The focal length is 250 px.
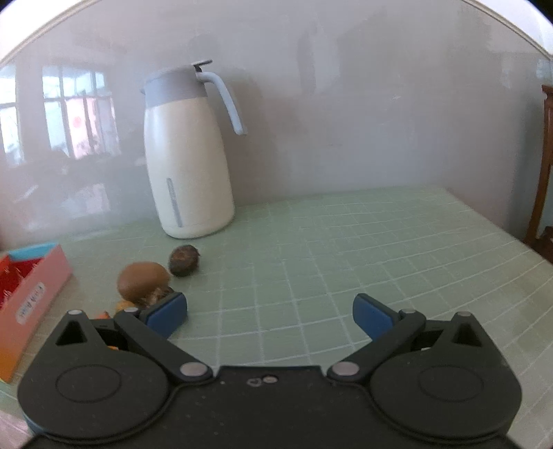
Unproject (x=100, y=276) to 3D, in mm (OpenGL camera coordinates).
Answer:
(-252, -60, -316)

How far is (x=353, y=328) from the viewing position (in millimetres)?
206

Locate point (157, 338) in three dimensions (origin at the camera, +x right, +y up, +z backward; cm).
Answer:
(-3.5, -3.1, -6.9)

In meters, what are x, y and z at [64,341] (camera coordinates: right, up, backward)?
(-0.070, -0.036, -0.060)

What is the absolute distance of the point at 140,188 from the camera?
1.530 feet

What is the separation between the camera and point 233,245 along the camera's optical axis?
0.357 meters

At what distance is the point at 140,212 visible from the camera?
1.596ft

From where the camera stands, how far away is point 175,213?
14.35 inches

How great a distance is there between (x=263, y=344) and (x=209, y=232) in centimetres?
22.7

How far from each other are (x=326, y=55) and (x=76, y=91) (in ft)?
1.677

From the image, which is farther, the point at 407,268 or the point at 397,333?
the point at 407,268

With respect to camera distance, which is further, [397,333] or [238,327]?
[238,327]

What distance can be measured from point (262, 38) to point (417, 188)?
438 millimetres

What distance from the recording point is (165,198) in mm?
358

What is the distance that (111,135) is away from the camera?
1.353 feet

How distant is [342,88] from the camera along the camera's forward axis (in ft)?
1.364

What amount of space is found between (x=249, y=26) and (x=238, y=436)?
0.524m

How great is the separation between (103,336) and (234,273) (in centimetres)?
22.6

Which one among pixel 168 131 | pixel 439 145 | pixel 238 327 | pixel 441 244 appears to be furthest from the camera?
pixel 439 145

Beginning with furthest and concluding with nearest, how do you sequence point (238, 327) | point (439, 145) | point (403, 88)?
point (439, 145) > point (403, 88) > point (238, 327)

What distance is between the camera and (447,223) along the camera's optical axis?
0.342m

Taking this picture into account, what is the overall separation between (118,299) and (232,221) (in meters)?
0.223
